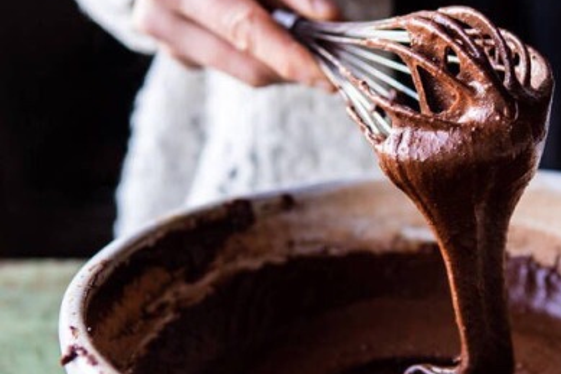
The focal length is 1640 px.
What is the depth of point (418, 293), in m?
0.952
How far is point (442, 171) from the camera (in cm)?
79.0
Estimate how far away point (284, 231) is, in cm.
93.0
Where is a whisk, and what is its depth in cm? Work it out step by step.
Pixel: (421, 62)
Opposite edges: (274, 16), (548, 71)
Size in the image = sqrt((548 - 274)**2 + (71 - 16)**2) = 279 px
Actual size ~ 14.0 cm
Distance = focal length * actual size / size in the image = 1640 * 14.0 / 279 = 82.3 cm
